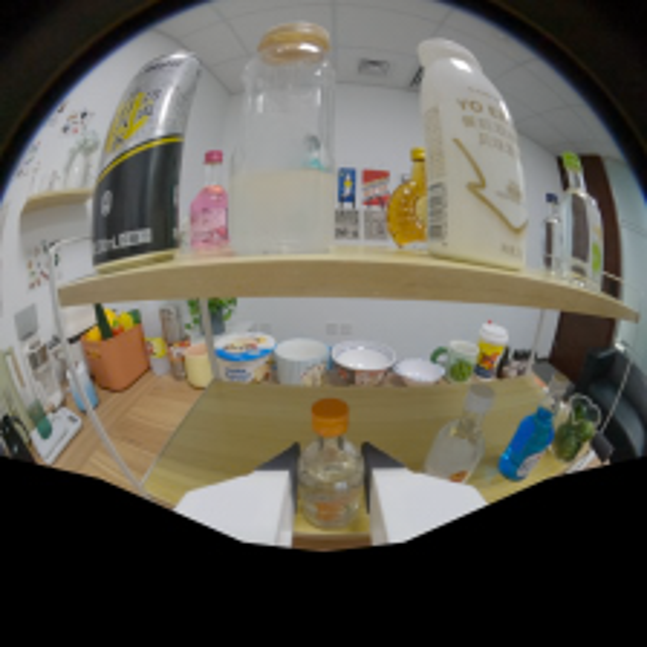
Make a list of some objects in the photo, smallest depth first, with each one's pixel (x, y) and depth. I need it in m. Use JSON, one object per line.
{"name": "clear glass bottle", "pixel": [457, 449], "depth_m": 0.125}
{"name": "yellow glass bottle", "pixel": [408, 203], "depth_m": 0.179}
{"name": "pink bottle", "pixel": [209, 209], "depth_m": 0.183}
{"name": "orange basket", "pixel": [116, 362], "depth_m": 0.461}
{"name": "white cup", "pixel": [304, 362], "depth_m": 0.513}
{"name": "white bowl", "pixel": [356, 362], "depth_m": 0.573}
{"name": "white bowl", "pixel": [411, 371], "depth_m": 0.584}

